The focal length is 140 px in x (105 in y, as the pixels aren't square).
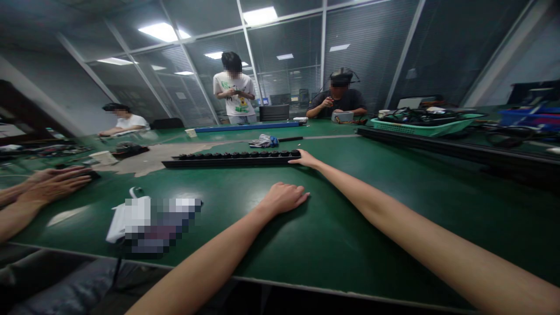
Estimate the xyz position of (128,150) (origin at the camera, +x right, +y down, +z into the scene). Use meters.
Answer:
(-0.997, -0.097, 0.881)

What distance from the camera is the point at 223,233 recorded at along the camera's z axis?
23.5 centimetres

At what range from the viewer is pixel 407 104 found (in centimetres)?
103.9

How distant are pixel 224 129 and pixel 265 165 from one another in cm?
92.3

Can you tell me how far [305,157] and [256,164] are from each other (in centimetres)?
20.9

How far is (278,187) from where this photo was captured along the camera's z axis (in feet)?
1.103

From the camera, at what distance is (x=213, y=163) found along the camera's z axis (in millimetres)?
594

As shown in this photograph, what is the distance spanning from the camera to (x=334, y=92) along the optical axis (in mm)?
1413

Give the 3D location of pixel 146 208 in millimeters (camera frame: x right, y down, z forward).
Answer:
(-356, 160, 356)

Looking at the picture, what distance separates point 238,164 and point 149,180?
35.0cm

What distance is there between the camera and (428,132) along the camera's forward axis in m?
0.602

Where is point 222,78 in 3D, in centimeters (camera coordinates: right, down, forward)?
(-70.6, -131.5, 161.2)

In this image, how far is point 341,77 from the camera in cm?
121.0

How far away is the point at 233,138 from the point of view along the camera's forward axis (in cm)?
103.6

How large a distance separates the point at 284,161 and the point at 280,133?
565 millimetres

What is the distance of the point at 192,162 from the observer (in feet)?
2.005

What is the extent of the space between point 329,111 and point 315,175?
1.387 meters
